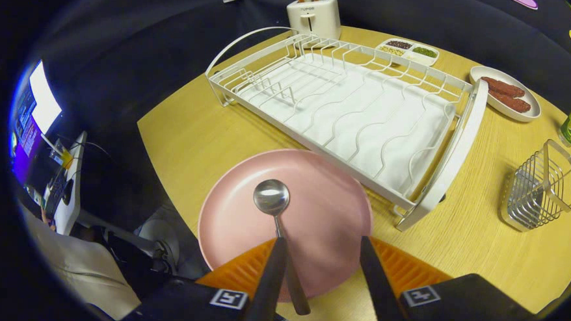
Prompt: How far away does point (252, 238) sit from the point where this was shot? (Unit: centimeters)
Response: It's about 22.4 centimeters away.

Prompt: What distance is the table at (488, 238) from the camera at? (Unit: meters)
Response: Its depth is about 0.142 meters.

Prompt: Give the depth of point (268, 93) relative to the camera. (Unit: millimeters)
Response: Estimated at 415 millimeters.

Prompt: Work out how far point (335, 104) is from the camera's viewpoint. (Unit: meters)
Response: The camera is 0.335 meters from point (335, 104).

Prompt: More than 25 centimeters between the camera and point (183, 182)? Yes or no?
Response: yes

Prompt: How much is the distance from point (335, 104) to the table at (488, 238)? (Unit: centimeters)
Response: Straight line: 32.1 centimeters.

